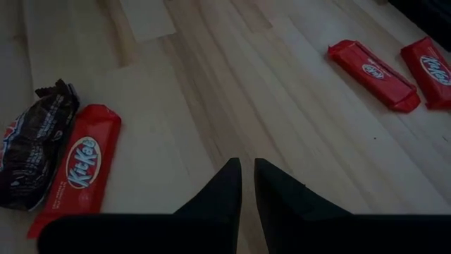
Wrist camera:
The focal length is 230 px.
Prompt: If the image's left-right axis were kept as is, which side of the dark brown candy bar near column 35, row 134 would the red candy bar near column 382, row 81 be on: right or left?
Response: right

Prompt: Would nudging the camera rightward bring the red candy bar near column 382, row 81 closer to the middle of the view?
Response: yes

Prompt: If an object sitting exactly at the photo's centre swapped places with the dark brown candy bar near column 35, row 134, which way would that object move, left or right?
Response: left

